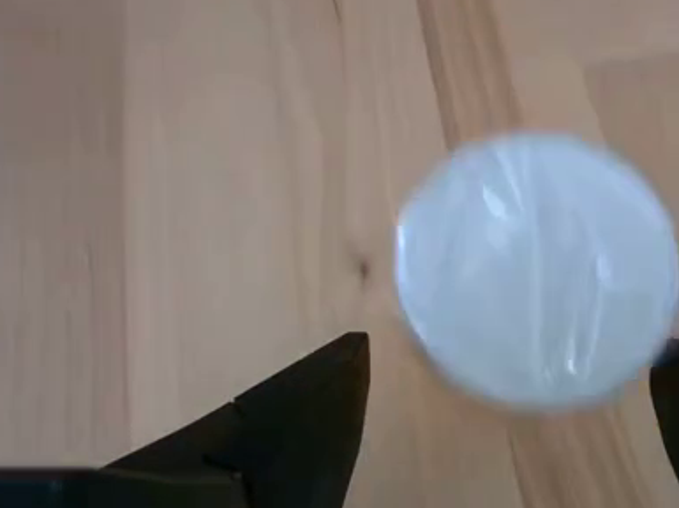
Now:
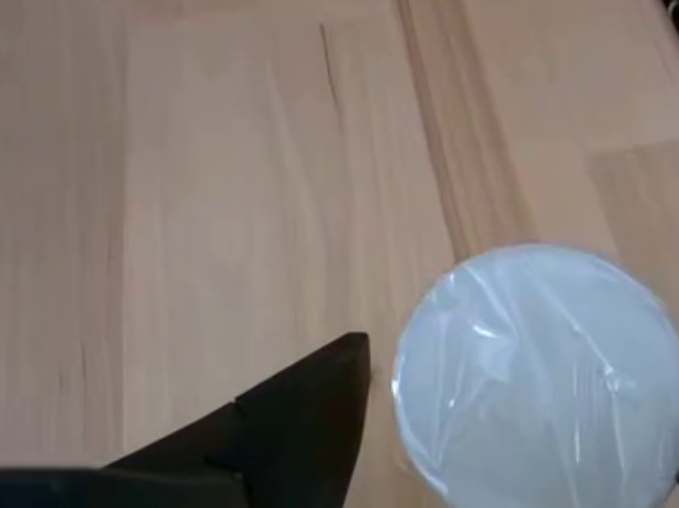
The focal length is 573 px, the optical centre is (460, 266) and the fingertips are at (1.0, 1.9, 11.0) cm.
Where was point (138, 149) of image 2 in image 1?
[135, 51]
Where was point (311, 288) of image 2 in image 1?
[307, 198]
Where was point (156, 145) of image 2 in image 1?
[153, 48]
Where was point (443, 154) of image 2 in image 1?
[442, 68]
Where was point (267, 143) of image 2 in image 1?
[265, 53]
